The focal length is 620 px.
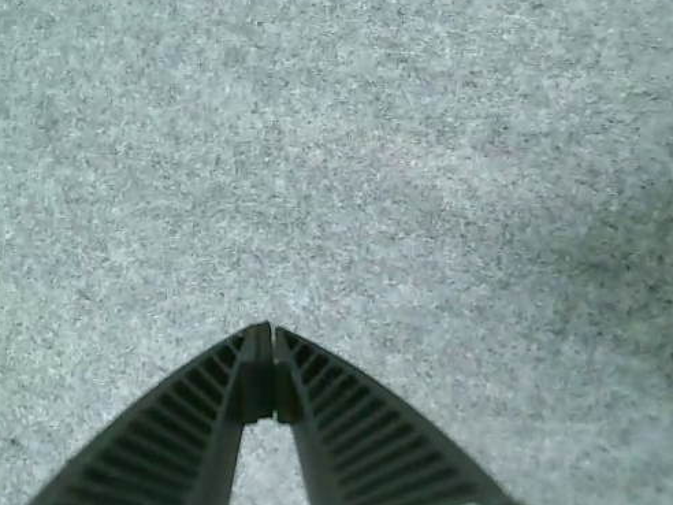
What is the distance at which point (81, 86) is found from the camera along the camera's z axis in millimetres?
321

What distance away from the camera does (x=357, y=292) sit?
278mm

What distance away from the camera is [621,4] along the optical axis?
268mm

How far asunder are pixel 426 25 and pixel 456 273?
0.12 meters

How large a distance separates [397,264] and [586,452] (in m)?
0.10

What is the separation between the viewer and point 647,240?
0.836 feet

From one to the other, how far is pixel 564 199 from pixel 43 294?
0.25 meters

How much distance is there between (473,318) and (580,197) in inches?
2.62

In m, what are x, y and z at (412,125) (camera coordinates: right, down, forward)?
(0.034, -0.058, 0.280)

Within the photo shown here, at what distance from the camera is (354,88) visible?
288 millimetres

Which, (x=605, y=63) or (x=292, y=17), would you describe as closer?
(x=605, y=63)

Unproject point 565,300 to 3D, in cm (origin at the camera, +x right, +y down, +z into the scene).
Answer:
(9.4, 2.0, 25.9)

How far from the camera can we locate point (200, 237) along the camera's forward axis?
0.30 metres

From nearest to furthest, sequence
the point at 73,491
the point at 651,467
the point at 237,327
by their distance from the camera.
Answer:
the point at 73,491 → the point at 651,467 → the point at 237,327

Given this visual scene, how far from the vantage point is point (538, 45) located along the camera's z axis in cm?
27.3

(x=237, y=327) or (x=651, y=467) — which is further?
(x=237, y=327)

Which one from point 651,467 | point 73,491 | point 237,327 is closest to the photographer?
point 73,491

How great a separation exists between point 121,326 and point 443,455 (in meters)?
0.24

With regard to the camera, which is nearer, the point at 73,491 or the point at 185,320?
the point at 73,491

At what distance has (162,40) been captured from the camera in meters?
0.31

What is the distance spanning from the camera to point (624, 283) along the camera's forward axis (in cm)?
25.5

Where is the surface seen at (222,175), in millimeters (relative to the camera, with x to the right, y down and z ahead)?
(-56, -37, 298)

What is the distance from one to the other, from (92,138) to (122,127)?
0.02 metres
